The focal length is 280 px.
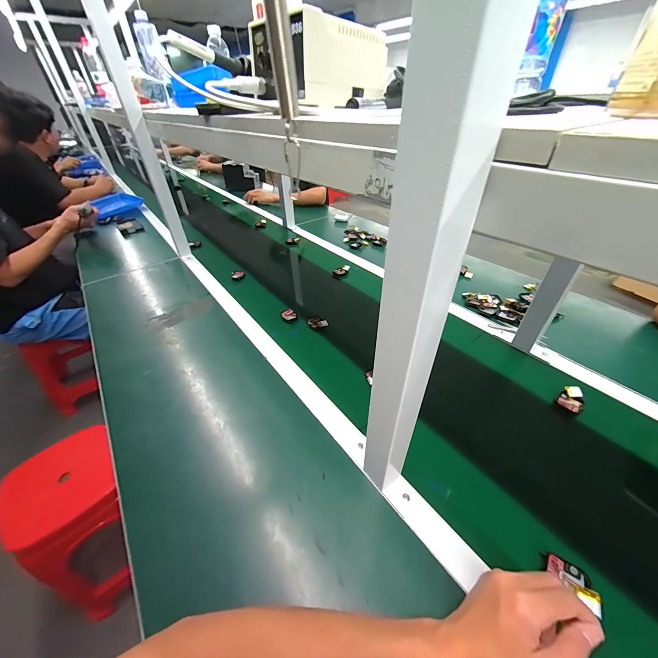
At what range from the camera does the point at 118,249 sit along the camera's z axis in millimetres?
1091

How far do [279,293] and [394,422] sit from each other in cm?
117.1

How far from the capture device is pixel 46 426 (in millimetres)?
1287

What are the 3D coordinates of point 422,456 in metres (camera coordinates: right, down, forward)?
(0.151, 0.207, 0.461)

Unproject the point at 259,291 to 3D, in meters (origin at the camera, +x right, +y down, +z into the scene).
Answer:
(-0.191, -0.103, 0.785)

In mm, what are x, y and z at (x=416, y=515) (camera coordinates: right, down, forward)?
(117, 249, 380)

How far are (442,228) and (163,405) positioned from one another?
53.7 centimetres

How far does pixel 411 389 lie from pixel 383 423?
6.1 centimetres

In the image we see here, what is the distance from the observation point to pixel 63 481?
71.3 cm

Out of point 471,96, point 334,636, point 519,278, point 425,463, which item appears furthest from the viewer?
point 519,278

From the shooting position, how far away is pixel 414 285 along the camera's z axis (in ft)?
0.66

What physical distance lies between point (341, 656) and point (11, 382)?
70.66 inches

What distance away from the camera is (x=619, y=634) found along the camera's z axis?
0.30 m

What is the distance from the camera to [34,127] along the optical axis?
4.272 ft

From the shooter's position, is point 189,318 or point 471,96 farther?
point 189,318

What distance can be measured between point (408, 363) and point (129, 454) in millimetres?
474

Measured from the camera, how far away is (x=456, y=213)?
0.17 meters

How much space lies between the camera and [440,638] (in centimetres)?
26.5

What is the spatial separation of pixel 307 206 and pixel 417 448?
3.772 feet

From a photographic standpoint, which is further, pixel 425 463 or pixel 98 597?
pixel 98 597

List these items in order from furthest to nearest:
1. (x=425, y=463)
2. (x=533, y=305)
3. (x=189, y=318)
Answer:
1. (x=189, y=318)
2. (x=533, y=305)
3. (x=425, y=463)

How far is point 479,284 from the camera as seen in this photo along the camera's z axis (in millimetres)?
841

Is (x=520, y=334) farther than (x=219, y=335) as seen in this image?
No
